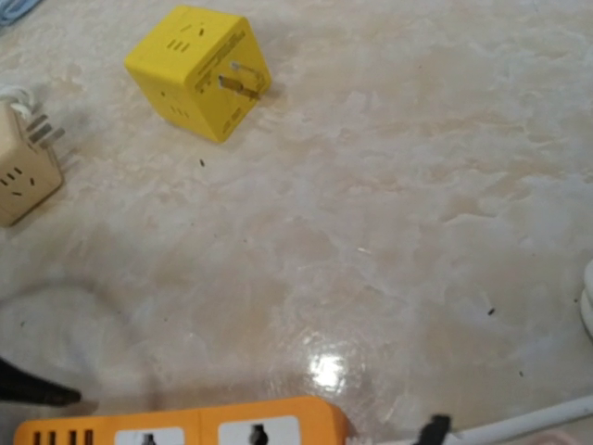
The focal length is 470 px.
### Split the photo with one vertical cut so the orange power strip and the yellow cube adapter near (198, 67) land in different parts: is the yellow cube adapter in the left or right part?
left

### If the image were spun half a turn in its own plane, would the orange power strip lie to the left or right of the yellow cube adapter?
left

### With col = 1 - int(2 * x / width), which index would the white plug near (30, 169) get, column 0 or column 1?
column 1

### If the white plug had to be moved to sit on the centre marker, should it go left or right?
right

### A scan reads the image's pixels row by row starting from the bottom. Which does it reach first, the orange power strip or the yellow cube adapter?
the orange power strip

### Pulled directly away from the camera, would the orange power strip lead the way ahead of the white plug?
no

